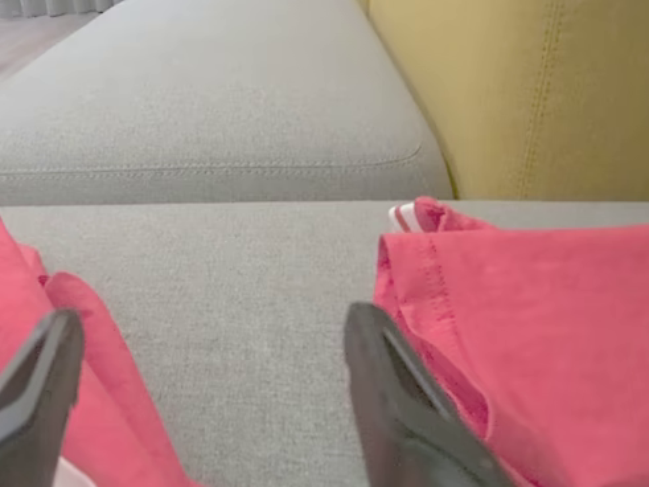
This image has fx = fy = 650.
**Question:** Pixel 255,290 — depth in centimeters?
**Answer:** About 31.2 cm.

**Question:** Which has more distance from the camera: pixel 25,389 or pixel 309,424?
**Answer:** Pixel 309,424.

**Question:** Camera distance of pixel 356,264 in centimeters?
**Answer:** About 34.0 cm.

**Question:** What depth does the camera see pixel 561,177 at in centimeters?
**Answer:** About 56.3 cm.

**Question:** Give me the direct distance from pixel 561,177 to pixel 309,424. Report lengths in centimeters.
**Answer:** About 39.7 cm.

